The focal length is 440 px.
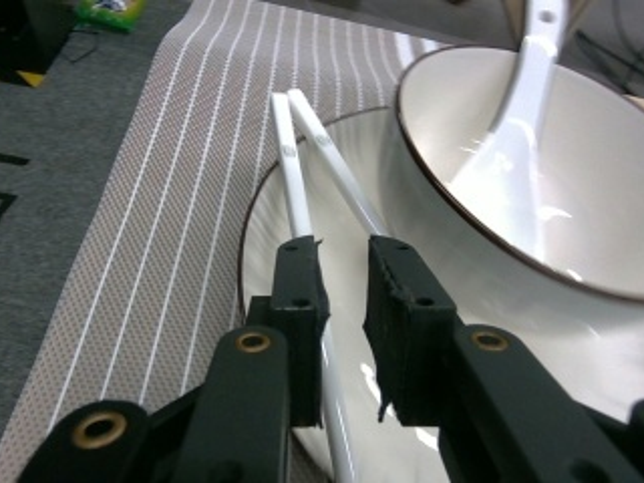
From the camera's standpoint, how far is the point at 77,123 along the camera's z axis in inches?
40.00

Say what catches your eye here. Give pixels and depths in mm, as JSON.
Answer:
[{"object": "white spoon", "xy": [528, 111], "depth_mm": 172}, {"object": "white bowl", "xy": [608, 170], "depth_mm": 175}, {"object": "saucer", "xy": [602, 349], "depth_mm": 183}]

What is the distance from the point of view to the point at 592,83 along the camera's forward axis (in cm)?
17.6

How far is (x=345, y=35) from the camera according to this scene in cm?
32.0

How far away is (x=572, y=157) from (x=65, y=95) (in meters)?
1.193

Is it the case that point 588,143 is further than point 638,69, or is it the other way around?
point 638,69

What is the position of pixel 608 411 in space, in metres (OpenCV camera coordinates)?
(0.108, 0.064, 0.166)

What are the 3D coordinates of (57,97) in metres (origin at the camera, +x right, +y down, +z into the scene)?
(-0.653, -0.355, 1.047)

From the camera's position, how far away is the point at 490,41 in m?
1.692

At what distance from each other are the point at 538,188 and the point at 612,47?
2.179 meters

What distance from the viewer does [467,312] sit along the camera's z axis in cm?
12.8

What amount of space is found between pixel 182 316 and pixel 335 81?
6.69 inches

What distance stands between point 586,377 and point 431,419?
13.1cm

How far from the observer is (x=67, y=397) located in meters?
0.140

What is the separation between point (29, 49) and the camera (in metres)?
1.085

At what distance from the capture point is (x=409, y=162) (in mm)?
127

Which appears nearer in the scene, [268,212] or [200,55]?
[268,212]

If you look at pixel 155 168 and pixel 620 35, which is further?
pixel 620 35
